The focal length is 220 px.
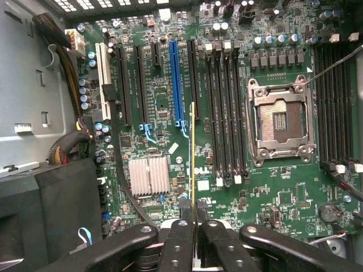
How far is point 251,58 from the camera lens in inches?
9.98

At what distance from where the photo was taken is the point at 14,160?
165 mm

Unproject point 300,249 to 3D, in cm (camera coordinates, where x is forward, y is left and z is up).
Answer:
(8.6, -4.7, -4.3)

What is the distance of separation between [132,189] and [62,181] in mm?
93

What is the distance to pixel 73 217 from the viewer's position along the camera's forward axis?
0.188m

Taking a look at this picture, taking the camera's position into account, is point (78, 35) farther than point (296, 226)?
No

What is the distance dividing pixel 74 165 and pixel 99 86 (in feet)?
0.343

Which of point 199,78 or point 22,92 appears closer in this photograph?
point 22,92

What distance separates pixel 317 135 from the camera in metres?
0.259

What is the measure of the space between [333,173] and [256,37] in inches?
6.85

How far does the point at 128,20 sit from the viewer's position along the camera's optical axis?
0.845 ft

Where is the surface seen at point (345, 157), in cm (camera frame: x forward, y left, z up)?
(25.7, -19.2, -2.1)

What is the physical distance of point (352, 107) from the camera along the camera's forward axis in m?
0.257

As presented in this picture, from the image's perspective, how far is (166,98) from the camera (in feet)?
0.858

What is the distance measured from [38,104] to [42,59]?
45 millimetres

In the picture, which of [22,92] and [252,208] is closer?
[22,92]

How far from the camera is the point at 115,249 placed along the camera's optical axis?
3.34 inches
